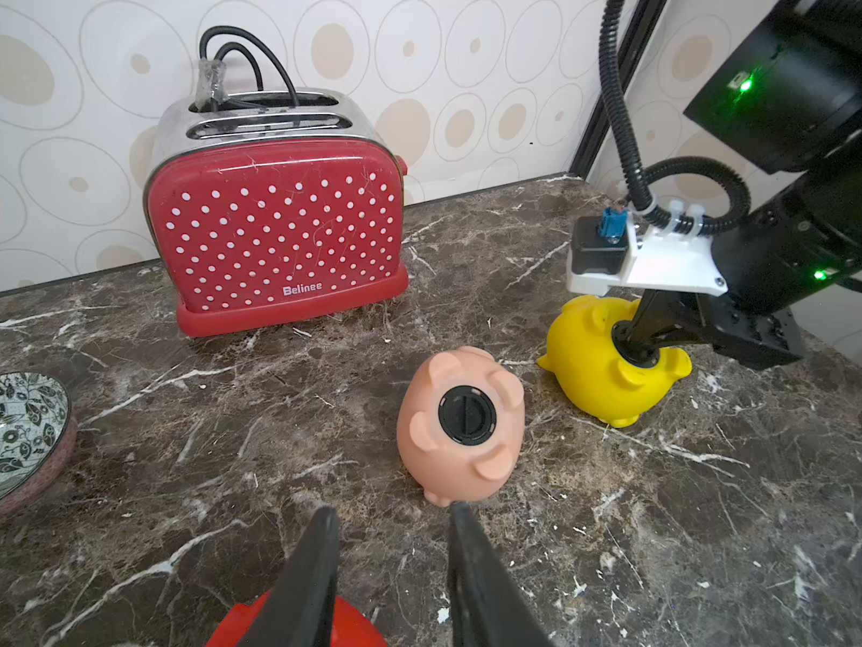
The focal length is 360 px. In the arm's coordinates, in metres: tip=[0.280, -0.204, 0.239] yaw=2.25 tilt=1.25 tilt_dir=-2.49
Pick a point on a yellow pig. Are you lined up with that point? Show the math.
Yellow pig: pixel (600, 381)
Where the gripper would land, going straight down: (373, 624)
Gap right in the image ~ 0.205 m
Gap up in the image ~ 0.167 m
Image right, in the arm's axes = (cos(yaw), sin(yaw)) = (cos(2.25), sin(2.25)) = (-0.628, 0.778)
Image up, in the arm's axes = (-sin(yaw), cos(yaw)) = (-0.778, -0.628)
Move = gap right * image right + gap up * image up = 0.205 * (-0.628, 0.778) + 0.167 * (-0.778, -0.628) = (-0.259, 0.055) m
New position = tip + move = (0.280, -0.204) + (-0.259, 0.055) = (0.021, -0.149) m
Distance to move = sqrt((-0.259)**2 + 0.055**2) = 0.265 m
Lined up (within 0.02 m)? 0.265 >= 0.02, so no
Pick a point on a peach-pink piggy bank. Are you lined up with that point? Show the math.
Peach-pink piggy bank: pixel (460, 431)
Where the gripper would land, going straight down: (373, 624)
Gap right in the image ~ 0.061 m
Gap up in the image ~ 0.105 m
Image right, in the arm's axes = (cos(yaw), sin(yaw)) = (cos(2.25), sin(2.25)) = (-0.628, 0.778)
Image up, in the arm's axes = (-sin(yaw), cos(yaw)) = (-0.778, -0.628)
Move = gap right * image right + gap up * image up = 0.061 * (-0.628, 0.778) + 0.105 * (-0.778, -0.628) = (-0.120, -0.018) m
New position = tip + move = (0.280, -0.204) + (-0.120, -0.018) = (0.160, -0.222) m
Distance to move = sqrt((-0.120)**2 + (-0.018)**2) = 0.121 m
Lined up (within 0.02 m)? 0.121 >= 0.02, so no
